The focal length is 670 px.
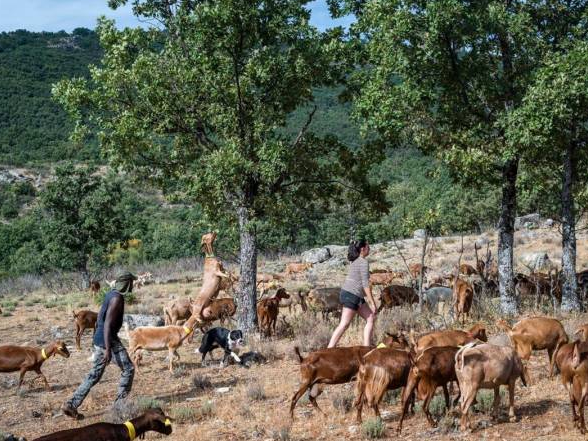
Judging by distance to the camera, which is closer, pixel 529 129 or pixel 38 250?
pixel 529 129

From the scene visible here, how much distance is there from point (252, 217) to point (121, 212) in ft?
80.0

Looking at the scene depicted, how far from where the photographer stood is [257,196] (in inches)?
630

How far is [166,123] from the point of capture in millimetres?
15390

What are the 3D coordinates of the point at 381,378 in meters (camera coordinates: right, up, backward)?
(1.04, -1.88, -7.91)

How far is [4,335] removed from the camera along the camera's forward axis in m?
20.9

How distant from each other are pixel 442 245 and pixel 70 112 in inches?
1153

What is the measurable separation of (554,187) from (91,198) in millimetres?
25247

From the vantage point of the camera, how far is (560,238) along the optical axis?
36819 millimetres

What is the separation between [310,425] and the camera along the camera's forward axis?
8585 millimetres

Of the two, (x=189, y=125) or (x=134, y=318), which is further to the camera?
(x=134, y=318)

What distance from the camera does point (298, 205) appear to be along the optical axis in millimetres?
17237

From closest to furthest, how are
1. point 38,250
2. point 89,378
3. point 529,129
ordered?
1. point 89,378
2. point 529,129
3. point 38,250

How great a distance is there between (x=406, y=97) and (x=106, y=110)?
7.01m

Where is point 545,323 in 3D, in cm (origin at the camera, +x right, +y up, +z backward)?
(370, -152, -976)

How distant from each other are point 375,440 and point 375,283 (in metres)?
16.3

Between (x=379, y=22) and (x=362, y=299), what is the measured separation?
7.78 metres

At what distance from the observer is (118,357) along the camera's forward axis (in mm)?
9838

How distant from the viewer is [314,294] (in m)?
17.7

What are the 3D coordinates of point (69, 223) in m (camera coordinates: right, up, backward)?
(-11.78, -0.16, -35.26)

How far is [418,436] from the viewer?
7687 millimetres

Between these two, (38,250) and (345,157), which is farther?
(38,250)

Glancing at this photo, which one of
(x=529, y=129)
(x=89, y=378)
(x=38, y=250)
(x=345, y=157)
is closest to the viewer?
(x=89, y=378)
